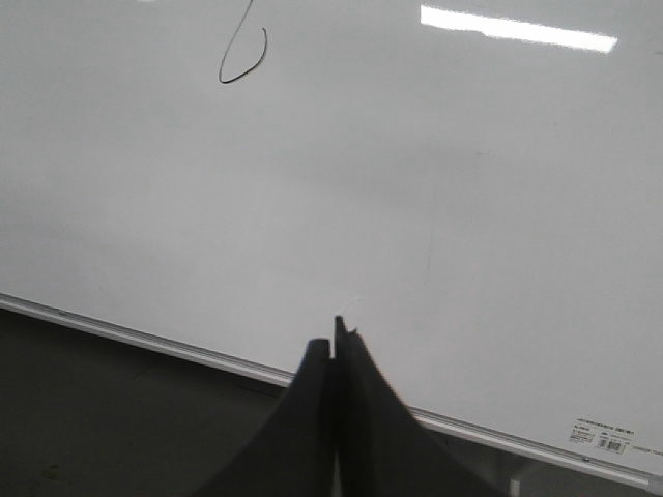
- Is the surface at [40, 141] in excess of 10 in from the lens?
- Yes.
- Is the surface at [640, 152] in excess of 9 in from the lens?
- Yes.
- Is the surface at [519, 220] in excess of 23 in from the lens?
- No.
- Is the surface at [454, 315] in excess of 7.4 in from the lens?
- Yes.
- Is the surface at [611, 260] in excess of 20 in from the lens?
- No.
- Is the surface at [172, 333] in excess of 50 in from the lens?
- No.
